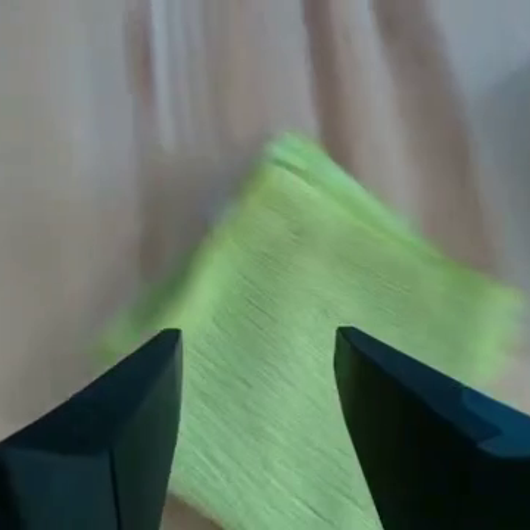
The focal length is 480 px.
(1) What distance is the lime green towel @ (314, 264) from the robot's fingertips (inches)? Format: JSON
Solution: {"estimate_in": 5.2}
